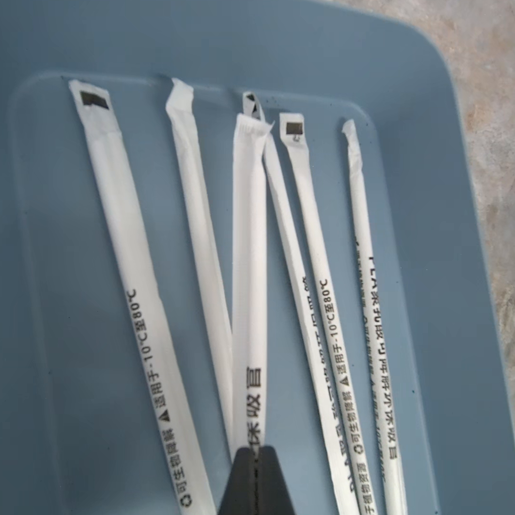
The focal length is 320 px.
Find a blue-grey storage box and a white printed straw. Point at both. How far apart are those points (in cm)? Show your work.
Blue-grey storage box: pixel (69, 488), depth: about 10.4 cm
White printed straw: pixel (181, 96), depth: about 12.5 cm
Gap in the image plane: about 13.4 cm
Depth gap = 12.5 - 10.4 = 2.1 cm
Straight-line distance = sqrt(gap in the image plane^2 + depth gap^2) = sqrt(13.4^2 + 2.1^2) = 13.6 cm
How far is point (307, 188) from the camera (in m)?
0.14
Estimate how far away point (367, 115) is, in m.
0.17
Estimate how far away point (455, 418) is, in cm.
15.6
